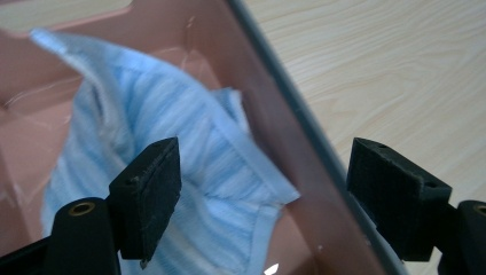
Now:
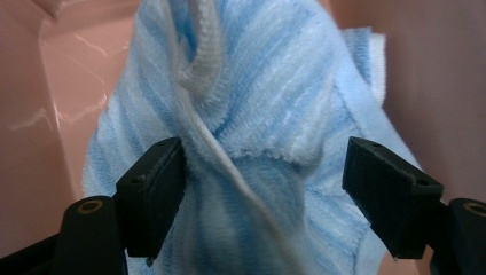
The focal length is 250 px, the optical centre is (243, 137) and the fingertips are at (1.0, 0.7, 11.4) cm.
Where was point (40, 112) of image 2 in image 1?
[2, 196]
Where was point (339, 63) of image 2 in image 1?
[214, 111]
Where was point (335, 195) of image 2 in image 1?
[227, 196]
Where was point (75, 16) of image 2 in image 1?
[24, 105]
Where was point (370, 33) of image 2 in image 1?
[231, 90]
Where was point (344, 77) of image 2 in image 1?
[219, 119]
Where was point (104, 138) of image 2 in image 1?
[56, 185]
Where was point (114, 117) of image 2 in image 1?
[62, 170]
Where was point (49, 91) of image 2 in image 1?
[9, 172]
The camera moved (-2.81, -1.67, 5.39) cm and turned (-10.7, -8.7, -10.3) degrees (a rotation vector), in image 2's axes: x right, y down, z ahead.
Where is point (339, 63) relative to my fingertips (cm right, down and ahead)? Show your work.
Match in image 1: (214, 111)
Lens distortion: small
Without the rotation = (214, 111) rotated by (10.7, 8.7, 10.3) degrees = (261, 61)
Parallax in x = 261 - 339 = -78 px
Pixels from centre = 261 - 243 = 18 px
Depth = (focal length * move right - pixels from centre * move ahead) / parallax = (250 * (-2.81) - 18 * 5.39) / (-78) = (-702.5 - 97.02) / (-78) = -799.52 / (-78) = 10.3 cm
Right of the camera = (x - centre x) * depth / focal length = (339 - 243) * 10.3 / 250 = 4.0 cm
Down from the camera = (y - centre y) * depth / focal length = (63 - 137) * 10.3 / 250 = -3.0 cm
Offset = (right, down, depth) - fingertips = (4.0, -3.0, 10.3) - (1.0, 0.7, 11.4) = (3.0, -3.7, -1.1) cm
Between the fingers? no
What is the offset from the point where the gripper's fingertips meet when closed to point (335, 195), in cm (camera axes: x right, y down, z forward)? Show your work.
Match in image 1: (227, 196)
Lens distortion: small
Without the rotation = (227, 196) rotated by (10.7, 8.7, 10.3) degrees = (259, 148)
Parallax in x = 259 - 335 = -76 px
Pixels from centre = 259 - 243 = 16 px
Depth = (focal length * move right - pixels from centre * move ahead) / parallax = (250 * (-2.81) - 16 * 5.39) / (-76) = (-702.5 - 86.24) / (-76) = -788.74 / (-76) = 10.4 cm
Right of the camera = (x - centre x) * depth / focal length = (335 - 243) * 10.4 / 250 = 3.8 cm
Down from the camera = (y - centre y) * depth / focal length = (195 - 137) * 10.4 / 250 = 2.4 cm
Offset = (right, down, depth) - fingertips = (3.8, 2.4, 10.4) - (1.0, 0.7, 11.4) = (2.8, 1.7, -1.0) cm
Between the fingers? maybe
